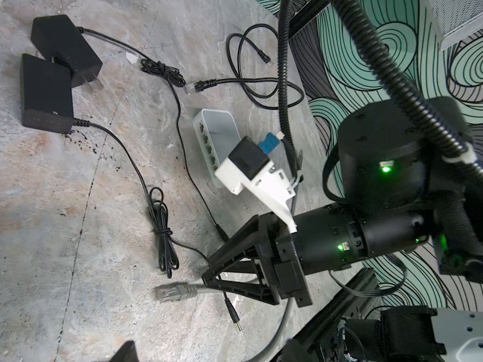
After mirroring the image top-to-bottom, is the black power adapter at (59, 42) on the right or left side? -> Left.
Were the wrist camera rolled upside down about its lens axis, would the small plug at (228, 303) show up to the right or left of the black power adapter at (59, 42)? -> Left.
